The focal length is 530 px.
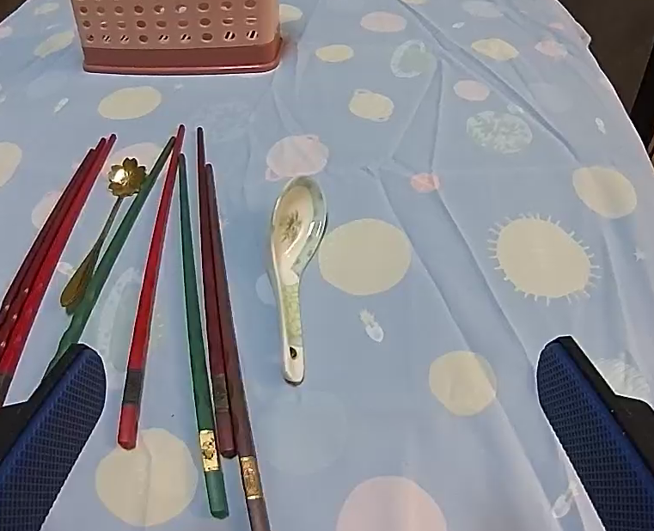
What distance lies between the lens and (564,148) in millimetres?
361

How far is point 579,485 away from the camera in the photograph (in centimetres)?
20.9

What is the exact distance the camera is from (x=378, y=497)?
0.695 feet

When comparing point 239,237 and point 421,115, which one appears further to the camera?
point 421,115

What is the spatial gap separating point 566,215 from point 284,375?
20.5 centimetres

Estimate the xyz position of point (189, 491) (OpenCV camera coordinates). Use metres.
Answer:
(-0.058, 0.099, 0.211)

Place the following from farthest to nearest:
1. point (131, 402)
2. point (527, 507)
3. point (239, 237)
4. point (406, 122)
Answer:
point (406, 122)
point (239, 237)
point (131, 402)
point (527, 507)

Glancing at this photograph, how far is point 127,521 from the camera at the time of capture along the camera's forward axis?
0.199 metres

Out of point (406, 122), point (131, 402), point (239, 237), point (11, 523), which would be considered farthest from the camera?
point (406, 122)

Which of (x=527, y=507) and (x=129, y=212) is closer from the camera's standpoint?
(x=527, y=507)

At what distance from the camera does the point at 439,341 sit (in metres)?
0.262

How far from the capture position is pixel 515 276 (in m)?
0.287

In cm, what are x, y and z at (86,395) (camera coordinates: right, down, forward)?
(-5.1, 2.9, 10.5)

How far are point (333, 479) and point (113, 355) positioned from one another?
124mm

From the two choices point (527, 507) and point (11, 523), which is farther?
point (527, 507)

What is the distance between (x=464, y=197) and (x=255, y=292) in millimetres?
144

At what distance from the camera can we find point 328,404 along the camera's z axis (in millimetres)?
240

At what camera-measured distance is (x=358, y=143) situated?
35.9 centimetres

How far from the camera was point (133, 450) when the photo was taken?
0.726 feet

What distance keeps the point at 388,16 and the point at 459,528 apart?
466 mm

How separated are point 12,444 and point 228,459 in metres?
0.156

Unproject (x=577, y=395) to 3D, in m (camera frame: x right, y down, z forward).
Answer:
(0.049, 0.027, 0.096)

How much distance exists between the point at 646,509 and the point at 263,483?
0.174m
